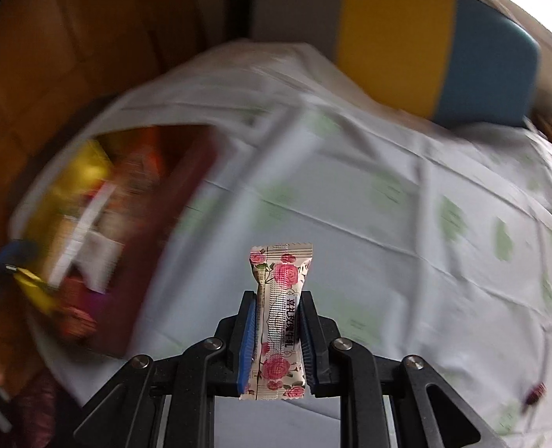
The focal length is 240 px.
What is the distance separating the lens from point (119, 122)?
0.46 m

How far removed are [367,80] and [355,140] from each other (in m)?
0.59

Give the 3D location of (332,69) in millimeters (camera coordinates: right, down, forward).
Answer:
(190, -527, 679)

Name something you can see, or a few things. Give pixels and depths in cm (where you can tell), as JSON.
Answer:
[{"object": "tin", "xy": [48, 204]}, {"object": "dark red date", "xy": [536, 393]}, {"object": "rose-patterned candy packet", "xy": [282, 313], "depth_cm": 10.9}]

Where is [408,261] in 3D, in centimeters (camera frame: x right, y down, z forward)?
(13.5, 3.7, 21.5)

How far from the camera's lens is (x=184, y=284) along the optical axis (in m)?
0.21

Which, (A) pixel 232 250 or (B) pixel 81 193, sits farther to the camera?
(B) pixel 81 193

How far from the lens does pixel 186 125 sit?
278 mm

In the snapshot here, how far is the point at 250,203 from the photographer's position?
254mm

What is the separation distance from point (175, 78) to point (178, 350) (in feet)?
2.29

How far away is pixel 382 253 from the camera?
0.731 feet

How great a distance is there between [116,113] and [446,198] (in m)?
0.75

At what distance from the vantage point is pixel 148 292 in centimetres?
19.3

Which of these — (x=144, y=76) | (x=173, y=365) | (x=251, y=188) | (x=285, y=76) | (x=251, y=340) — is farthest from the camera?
(x=144, y=76)

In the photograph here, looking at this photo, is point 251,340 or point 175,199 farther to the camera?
point 175,199

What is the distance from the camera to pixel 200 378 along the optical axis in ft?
0.20

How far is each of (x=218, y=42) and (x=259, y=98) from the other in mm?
1134

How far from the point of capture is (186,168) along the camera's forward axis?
0.743 ft
